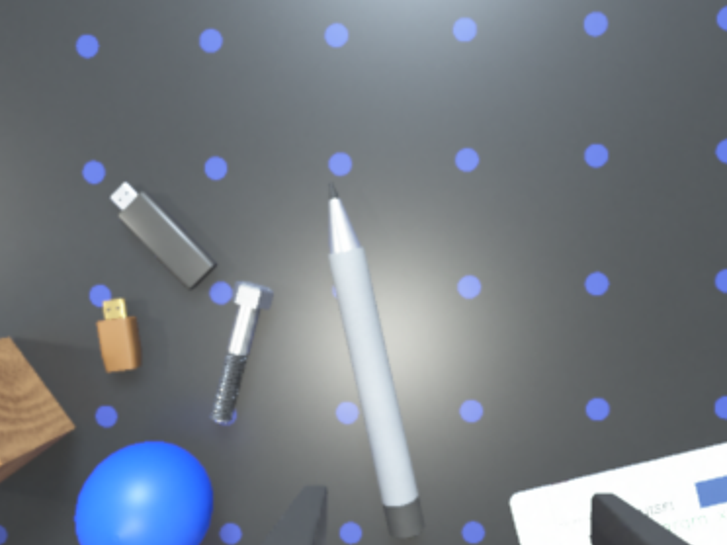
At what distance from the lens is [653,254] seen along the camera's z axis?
0.653ft

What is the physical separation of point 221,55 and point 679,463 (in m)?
0.220

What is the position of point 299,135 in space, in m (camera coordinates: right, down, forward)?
(-0.023, -0.049, 0.206)

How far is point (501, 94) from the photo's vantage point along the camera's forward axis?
0.661 feet

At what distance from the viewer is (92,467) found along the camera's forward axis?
0.699 ft

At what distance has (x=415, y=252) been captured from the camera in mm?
204

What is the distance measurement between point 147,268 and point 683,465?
0.207 meters

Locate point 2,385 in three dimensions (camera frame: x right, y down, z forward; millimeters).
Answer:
(-123, 39, 194)

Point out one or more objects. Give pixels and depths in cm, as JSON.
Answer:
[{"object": "card", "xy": [667, 491], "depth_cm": 19.9}, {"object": "marker", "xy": [372, 376], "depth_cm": 19.3}, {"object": "ball", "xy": [143, 510], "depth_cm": 17.0}, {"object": "plug", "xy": [120, 336], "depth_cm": 20.3}]

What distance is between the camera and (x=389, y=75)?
20.4 cm

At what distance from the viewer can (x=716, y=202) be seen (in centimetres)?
19.7

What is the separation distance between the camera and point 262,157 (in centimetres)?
20.7

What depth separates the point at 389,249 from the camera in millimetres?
205
